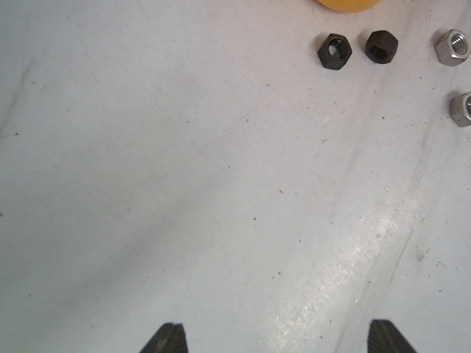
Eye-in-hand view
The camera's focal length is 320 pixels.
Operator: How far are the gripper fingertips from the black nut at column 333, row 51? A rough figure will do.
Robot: 7 inches
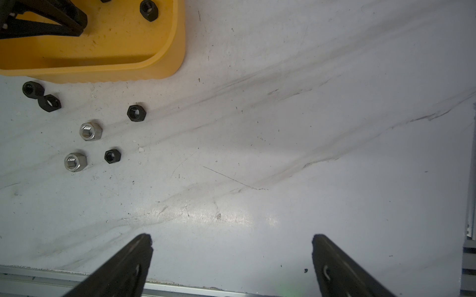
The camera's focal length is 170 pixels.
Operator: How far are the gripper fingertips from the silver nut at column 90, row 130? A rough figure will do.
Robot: 11 inches
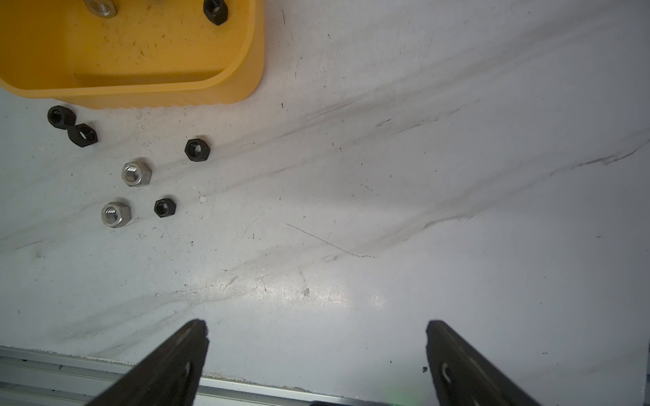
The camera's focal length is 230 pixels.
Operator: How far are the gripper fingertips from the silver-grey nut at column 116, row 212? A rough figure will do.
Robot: 11 inches
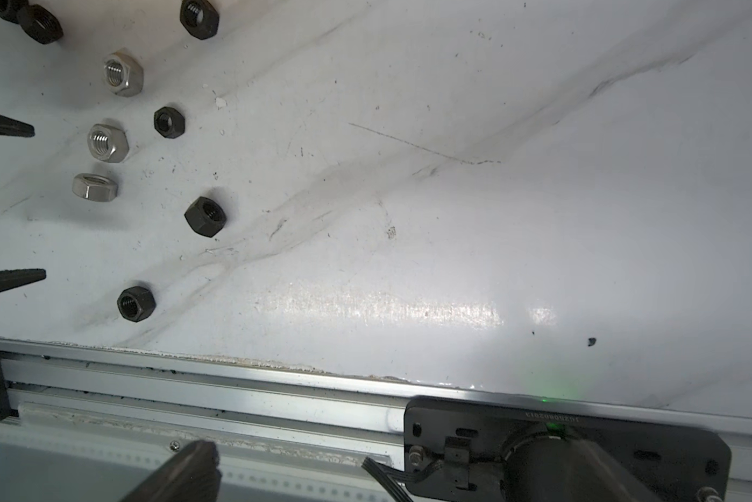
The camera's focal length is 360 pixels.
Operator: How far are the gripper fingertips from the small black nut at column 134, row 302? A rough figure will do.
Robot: 11 inches
